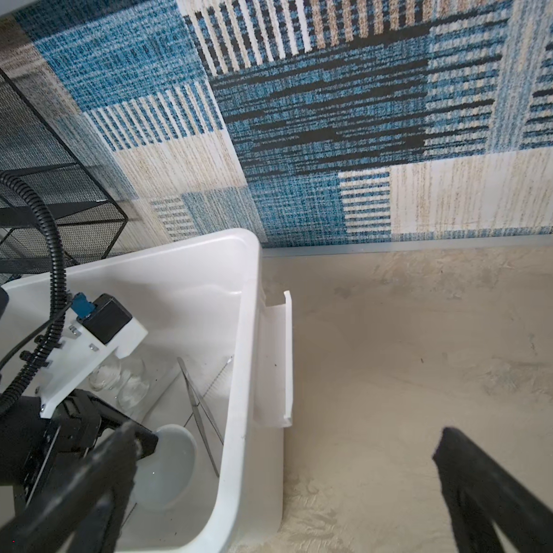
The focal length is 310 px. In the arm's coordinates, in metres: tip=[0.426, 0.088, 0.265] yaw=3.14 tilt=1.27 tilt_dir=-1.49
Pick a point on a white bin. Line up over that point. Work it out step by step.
White bin: at (189, 286)
Where the gripper would land: (363, 550)
Offset right in the picture ≈ -0.133 m
Offset up in the picture ≈ 0.194 m
Picture right, in the arm's axes = (cos(yaw), sin(yaw)) = (cos(3.14), sin(3.14)) = (-1.000, 0.002)
Picture up, in the arm's axes = (-sin(yaw), cos(yaw)) = (-0.002, -1.000)
Move = offset right × picture right + offset up × picture up = -0.133 × (-1.000, 0.002) + 0.194 × (-0.002, -1.000) = (0.133, -0.194) m
Goal = tip + move = (0.426, 0.088) + (0.133, -0.194) = (0.559, -0.106) m
Length of the move = √(0.133² + (-0.194)²) = 0.235 m
Lined up already (within 0.02 m)? 0.235 ≥ 0.02, so no
